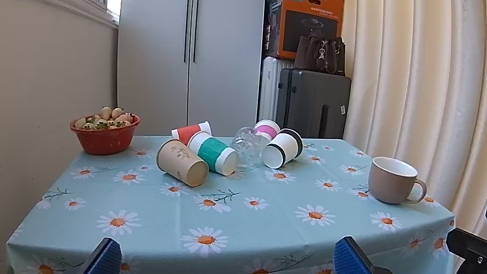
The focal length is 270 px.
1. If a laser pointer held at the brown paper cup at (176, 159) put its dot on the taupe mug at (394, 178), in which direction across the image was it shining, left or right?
right
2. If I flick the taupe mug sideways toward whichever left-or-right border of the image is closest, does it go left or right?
right
